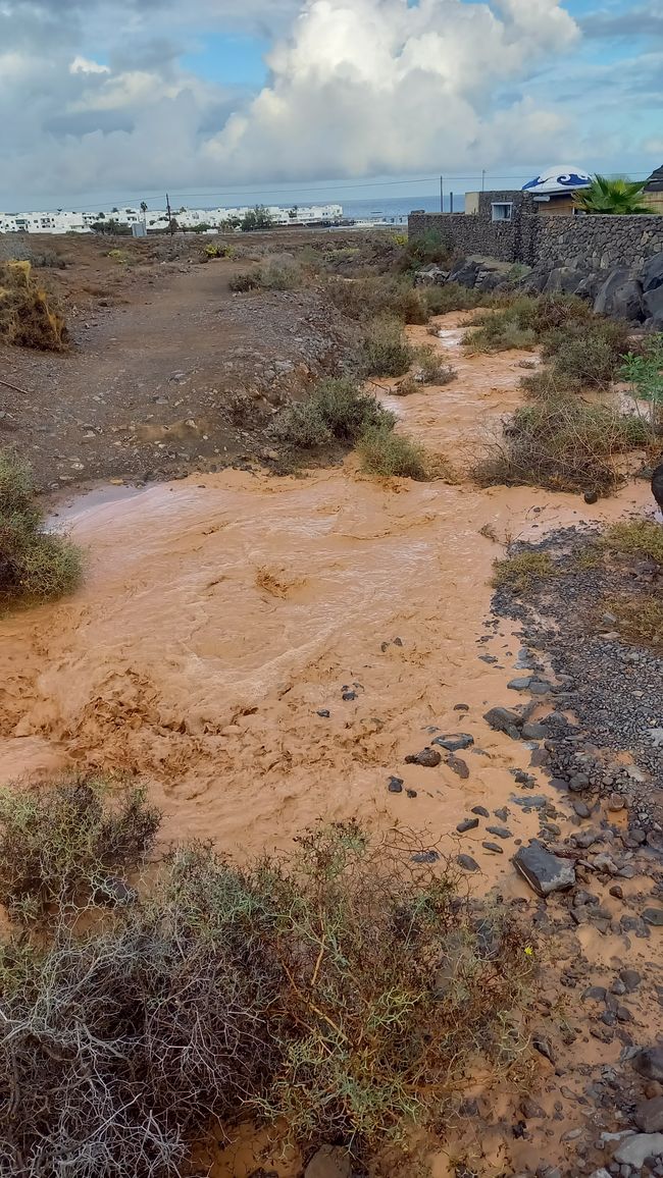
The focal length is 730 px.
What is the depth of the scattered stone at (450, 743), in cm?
446.9
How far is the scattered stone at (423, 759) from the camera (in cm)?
430.5
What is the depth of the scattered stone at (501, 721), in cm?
456.2
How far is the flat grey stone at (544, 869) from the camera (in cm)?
338.3
